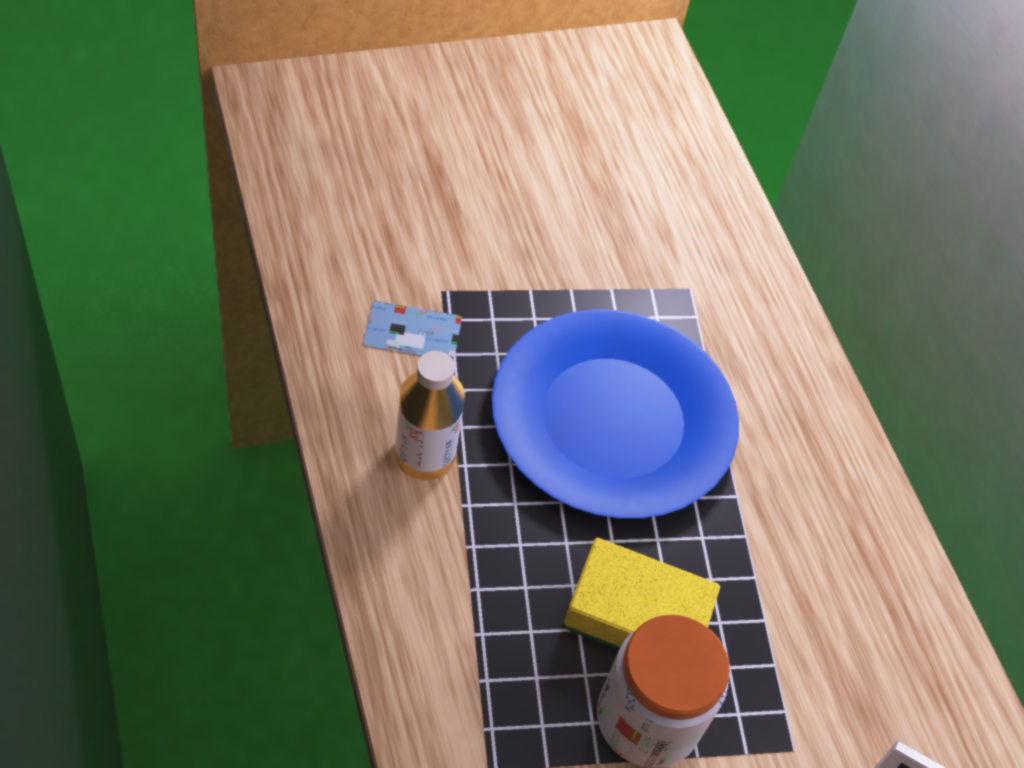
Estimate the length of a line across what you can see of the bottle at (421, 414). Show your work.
Physical size ≈ 5.3 cm
Edge pixels: (398, 412), (460, 419)
Apparent size = √((460 − 398)² + (419 − 412)²) = 62 px
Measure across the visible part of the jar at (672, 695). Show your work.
Physical size ≈ 8.3 cm
Edge pixels: (613, 666), (714, 716)
Apparent size = √((714 − 613)² + (716 − 666)²) = 113 px
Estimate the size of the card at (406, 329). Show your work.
Physical size ≈ 8.5 cm
Edge pixels: (368, 323), (457, 338)
Apparent size = √((457 − 368)² + (338 − 323)²) = 90 px
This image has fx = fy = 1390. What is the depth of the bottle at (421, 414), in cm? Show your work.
Depth = focal length × physical size ÷ apparent size = 1390 × 5.3 ÷ 62 = 118.8 cm
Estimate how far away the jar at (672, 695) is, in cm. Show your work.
Depth = focal length × physical size ÷ apparent size = 1390 × 8.3 ÷ 113 = 102.1 cm
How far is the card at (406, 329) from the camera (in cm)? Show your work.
Depth = focal length × physical size ÷ apparent size = 1390 × 8.5 ÷ 90 = 131.3 cm
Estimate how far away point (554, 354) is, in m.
1.310
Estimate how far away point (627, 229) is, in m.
1.425
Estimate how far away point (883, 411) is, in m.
1.817
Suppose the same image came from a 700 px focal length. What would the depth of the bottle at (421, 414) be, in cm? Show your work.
Depth = focal length × physical size ÷ apparent size = 700 × 5.3 ÷ 62 = 59.8 cm
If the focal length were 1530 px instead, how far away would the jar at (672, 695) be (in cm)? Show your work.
Depth = focal length × physical size ÷ apparent size = 1530 × 8.3 ÷ 113 = 112.4 cm
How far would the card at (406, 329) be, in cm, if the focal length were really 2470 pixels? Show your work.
Depth = focal length × physical size ÷ apparent size = 2470 × 8.5 ÷ 90 = 233.3 cm
